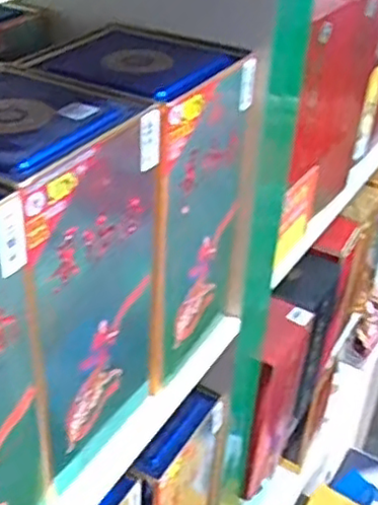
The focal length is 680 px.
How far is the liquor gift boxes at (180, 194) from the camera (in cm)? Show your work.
Edges: (33, 56), (162, 386)
Physical size ~ 31.2 cm
Size in the image = sqrt((162 - 33)**2 + (386 - 56)**2) = 354 px
Depth = focal length * physical size / size in the image = 680 * 31.2 / 354 = 59.9 cm
